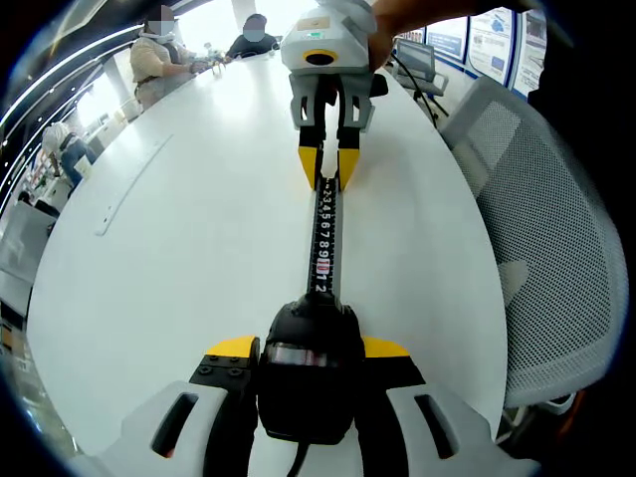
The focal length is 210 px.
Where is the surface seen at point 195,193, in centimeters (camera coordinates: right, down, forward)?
(-16.9, -6.4, 25.5)

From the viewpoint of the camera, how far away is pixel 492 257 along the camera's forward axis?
179 millimetres

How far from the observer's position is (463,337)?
0.140 metres

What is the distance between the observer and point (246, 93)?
0.476 meters

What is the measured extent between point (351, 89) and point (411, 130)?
0.207 m

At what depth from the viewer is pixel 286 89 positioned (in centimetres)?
45.8

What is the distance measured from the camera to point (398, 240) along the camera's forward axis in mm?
198

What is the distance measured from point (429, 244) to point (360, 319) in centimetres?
10.3

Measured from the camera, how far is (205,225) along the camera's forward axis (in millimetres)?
222

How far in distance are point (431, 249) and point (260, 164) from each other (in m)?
0.238

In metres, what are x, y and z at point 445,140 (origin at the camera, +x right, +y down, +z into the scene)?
(0.239, -0.185, 0.315)

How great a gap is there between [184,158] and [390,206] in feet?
1.160

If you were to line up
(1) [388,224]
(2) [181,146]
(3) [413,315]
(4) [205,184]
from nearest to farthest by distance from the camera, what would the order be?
(3) [413,315] < (1) [388,224] < (4) [205,184] < (2) [181,146]

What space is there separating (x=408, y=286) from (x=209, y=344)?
18.3cm

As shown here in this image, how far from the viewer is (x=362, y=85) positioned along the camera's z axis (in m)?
0.160

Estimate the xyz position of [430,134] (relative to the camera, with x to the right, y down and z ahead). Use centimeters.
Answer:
(20.2, -18.8, 31.0)

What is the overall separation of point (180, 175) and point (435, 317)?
0.391 m

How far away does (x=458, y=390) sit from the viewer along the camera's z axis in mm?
114

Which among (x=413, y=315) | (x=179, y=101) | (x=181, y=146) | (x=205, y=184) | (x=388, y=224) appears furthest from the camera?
(x=179, y=101)

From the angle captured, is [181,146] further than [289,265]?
Yes

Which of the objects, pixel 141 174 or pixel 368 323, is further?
pixel 141 174

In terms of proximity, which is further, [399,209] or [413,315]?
[399,209]

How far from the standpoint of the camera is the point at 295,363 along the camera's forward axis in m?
0.070
